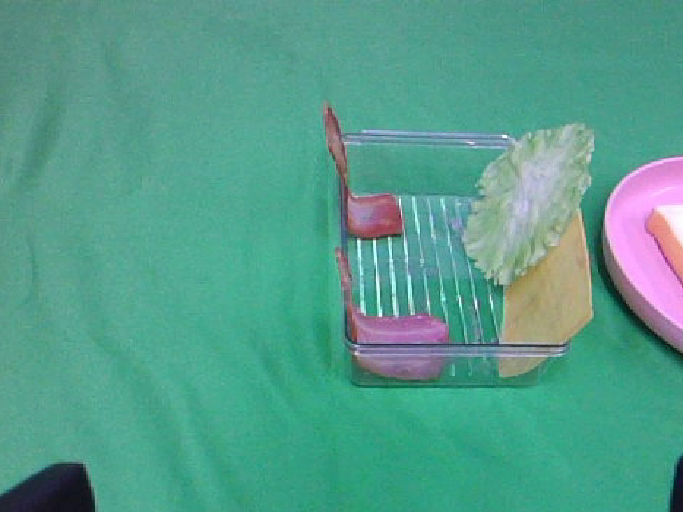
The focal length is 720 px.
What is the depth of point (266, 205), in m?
0.526
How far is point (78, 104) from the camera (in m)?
0.571
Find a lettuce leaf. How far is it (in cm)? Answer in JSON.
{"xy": [533, 186], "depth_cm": 48.6}
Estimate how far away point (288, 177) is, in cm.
54.6
